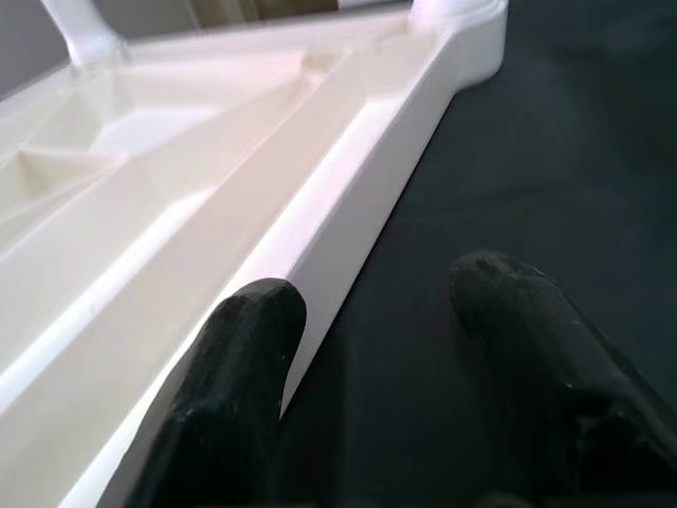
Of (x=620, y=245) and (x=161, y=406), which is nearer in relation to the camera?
(x=161, y=406)

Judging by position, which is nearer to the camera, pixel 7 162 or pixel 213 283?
pixel 213 283

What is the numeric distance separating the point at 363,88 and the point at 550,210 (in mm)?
109

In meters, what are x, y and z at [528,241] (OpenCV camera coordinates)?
(0.060, -0.002, 0.136)

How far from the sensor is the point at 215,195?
147mm

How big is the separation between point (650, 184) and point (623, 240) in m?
0.03

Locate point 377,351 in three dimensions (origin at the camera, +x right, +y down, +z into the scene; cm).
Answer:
(1.0, 2.8, 11.7)

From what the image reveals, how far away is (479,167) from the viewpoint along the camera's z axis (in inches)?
6.83

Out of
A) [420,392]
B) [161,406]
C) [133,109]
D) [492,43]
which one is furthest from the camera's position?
[133,109]

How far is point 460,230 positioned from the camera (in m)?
0.15

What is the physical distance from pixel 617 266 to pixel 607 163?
0.186ft

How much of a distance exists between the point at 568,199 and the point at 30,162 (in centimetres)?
22.9

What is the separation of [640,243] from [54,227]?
19.3 cm

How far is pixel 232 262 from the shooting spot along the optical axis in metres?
0.14

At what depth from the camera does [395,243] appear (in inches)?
5.86

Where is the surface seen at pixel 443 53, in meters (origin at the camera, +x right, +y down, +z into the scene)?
(0.048, -0.090, 0.196)

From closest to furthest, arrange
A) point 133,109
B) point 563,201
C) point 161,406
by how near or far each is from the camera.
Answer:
point 161,406
point 563,201
point 133,109

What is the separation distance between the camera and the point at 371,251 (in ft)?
0.49

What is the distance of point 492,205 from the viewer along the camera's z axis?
0.15 m

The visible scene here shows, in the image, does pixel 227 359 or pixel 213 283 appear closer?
pixel 227 359

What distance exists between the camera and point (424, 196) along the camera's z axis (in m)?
0.17

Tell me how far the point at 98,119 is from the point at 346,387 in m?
0.28

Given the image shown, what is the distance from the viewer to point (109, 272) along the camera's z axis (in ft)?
0.54
